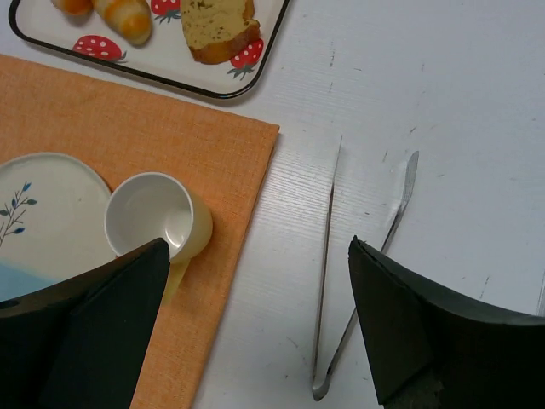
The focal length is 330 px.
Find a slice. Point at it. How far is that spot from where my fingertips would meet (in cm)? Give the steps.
Where the fingertips would meet: at (258, 246), depth ~ 14.9 cm
Slice: at (220, 27), depth ~ 39.0 cm
Forward = object depth - fingertip depth = 39.0 - 14.9 = 24.1 cm
Right of the fingertips ~ -5.6 cm
Down from the fingertips ~ -23.1 cm
Total distance = sqrt(forward**2 + right**2 + down**2) = sqrt(24.1**2 + (-5.6)**2 + (-23.1)**2) = 33.8 cm
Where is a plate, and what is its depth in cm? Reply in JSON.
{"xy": [54, 198], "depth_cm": 39.4}
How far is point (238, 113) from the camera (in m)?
0.401
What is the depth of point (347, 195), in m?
0.374
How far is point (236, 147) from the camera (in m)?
0.377
